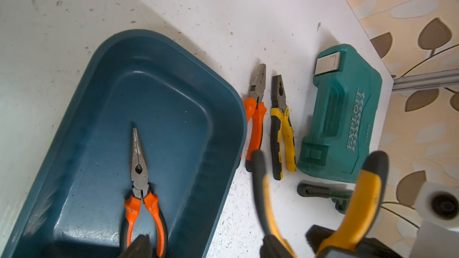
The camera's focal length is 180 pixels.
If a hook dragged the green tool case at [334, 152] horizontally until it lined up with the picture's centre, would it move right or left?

left

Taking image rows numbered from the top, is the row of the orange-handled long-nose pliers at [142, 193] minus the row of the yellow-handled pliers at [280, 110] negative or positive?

positive

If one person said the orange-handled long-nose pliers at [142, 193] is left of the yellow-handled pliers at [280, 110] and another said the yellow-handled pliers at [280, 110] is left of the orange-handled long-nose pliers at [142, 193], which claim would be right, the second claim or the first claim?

the first claim

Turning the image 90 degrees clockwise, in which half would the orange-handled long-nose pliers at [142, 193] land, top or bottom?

top

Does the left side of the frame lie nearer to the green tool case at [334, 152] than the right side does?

no

